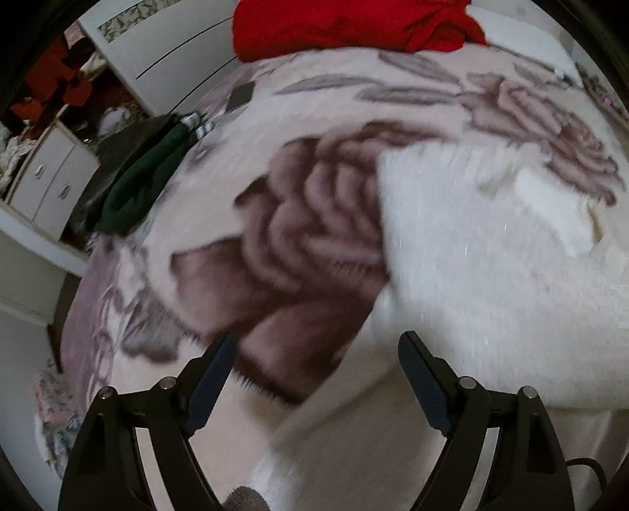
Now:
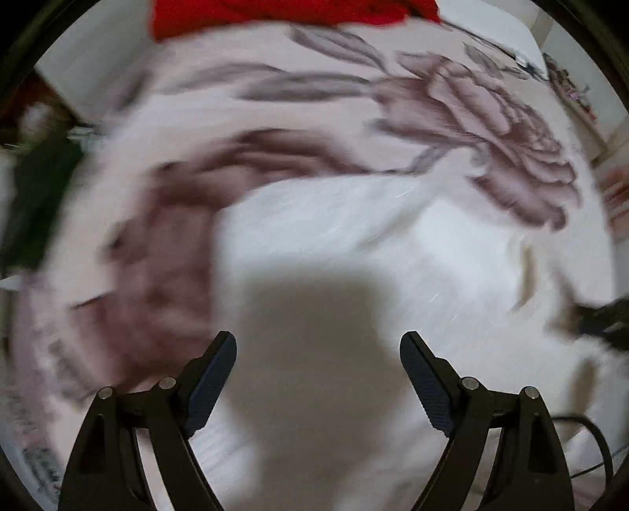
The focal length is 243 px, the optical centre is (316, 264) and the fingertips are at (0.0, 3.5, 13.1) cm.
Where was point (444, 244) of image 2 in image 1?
[536, 198]
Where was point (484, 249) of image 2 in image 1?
[562, 206]
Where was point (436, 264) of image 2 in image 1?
[534, 211]
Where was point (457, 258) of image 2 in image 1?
[546, 209]
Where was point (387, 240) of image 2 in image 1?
[500, 190]
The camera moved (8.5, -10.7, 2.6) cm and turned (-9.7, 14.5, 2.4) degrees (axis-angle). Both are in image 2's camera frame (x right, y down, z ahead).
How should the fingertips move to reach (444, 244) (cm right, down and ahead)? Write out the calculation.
Same point in image 1: (536, 198)
Lens distortion: too large to triangulate
Depth ≈ 21.6 cm
Right of the camera ≈ 12.7 cm
Down from the camera ≈ -2.0 cm
Offset = (right, down, depth) - fingertips = (12.7, -2.0, 21.6) - (0.0, 3.5, 13.1) = (12.7, -5.5, 8.5) cm
Between the fingers? no
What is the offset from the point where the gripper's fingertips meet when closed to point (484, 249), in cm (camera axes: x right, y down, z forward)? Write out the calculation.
Same point in image 1: (562, 206)
Lens distortion: too large to triangulate
Depth ≈ 21.6 cm
Right of the camera ≈ 18.3 cm
Down from the camera ≈ -1.7 cm
Offset = (right, down, depth) - fingertips = (18.3, -1.7, 21.6) - (0.0, 3.5, 13.1) = (18.3, -5.2, 8.5) cm
Between the fingers? no
